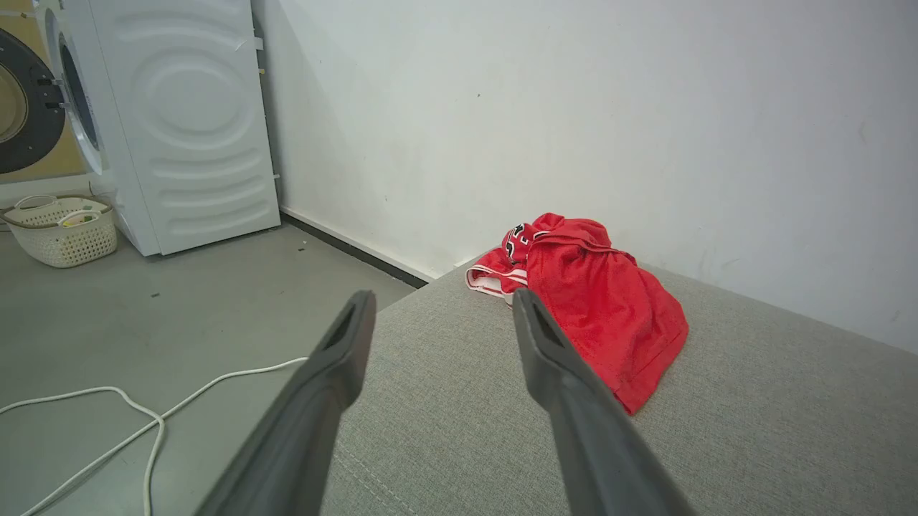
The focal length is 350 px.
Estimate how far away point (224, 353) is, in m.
0.830
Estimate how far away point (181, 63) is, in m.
1.042
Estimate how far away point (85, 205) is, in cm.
120.3
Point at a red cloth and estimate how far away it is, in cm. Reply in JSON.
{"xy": [617, 312], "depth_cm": 35.1}
